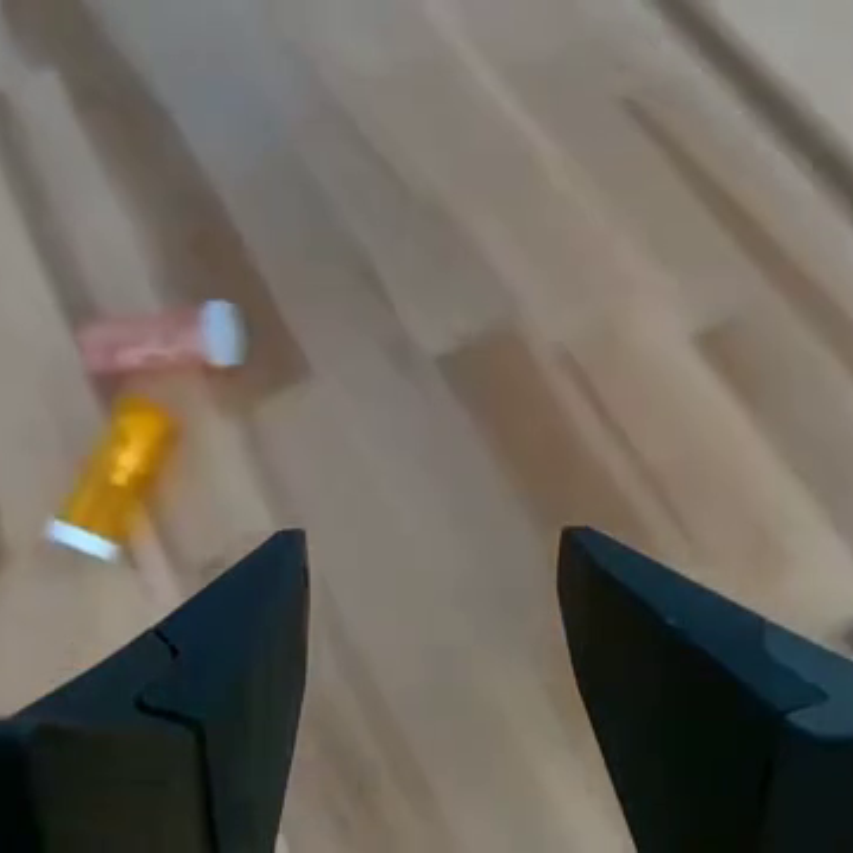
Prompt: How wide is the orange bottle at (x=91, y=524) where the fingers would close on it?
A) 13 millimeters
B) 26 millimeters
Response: B

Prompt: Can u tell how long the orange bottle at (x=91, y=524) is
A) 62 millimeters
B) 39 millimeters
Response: A

